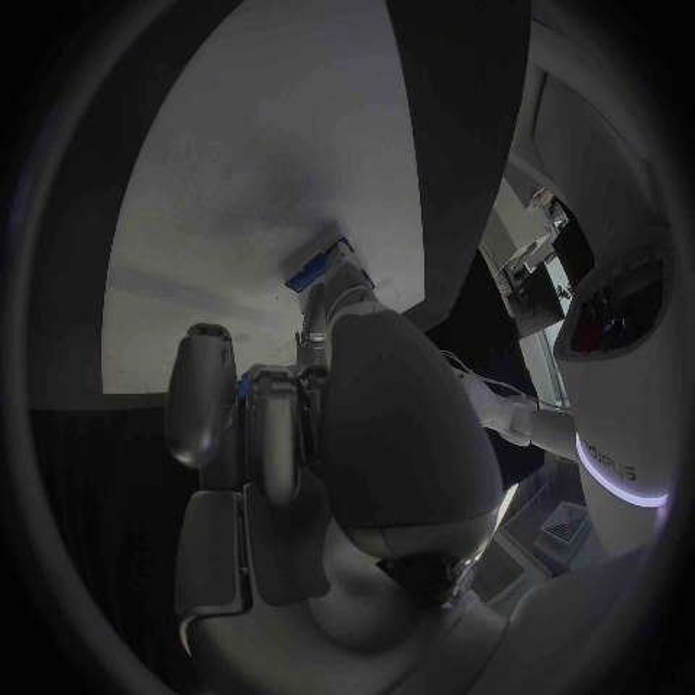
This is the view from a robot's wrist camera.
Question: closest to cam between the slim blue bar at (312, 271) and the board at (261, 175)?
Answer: the board

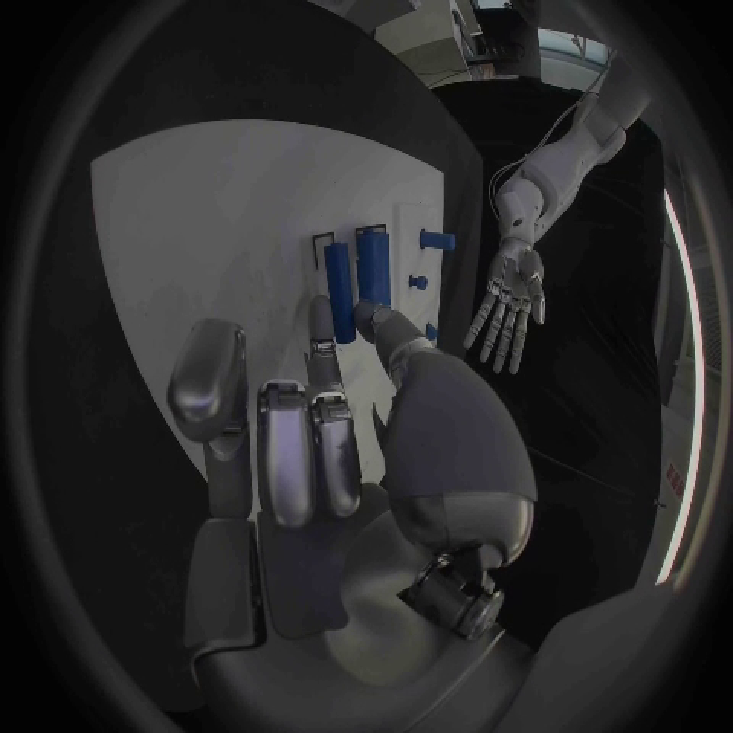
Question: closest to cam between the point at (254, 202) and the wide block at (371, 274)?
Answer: the point at (254, 202)

